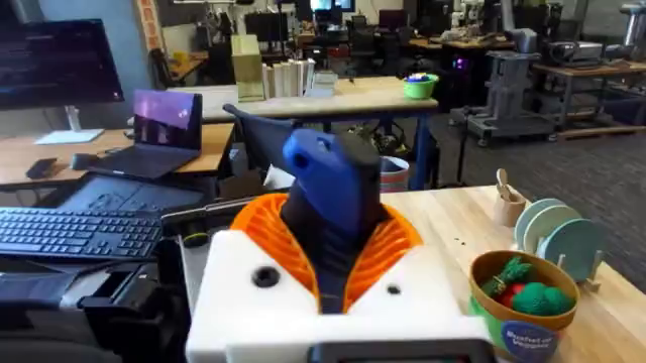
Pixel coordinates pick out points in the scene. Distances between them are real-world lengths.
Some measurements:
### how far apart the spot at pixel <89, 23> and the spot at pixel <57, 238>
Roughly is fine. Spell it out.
One hundred sixteen centimetres

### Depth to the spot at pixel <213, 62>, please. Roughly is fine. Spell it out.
Four hundred fifty-seven centimetres

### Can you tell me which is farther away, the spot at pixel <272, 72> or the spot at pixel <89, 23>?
The spot at pixel <272, 72>

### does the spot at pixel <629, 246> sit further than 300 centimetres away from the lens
No

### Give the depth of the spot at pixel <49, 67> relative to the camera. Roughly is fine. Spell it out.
One hundred sixty centimetres

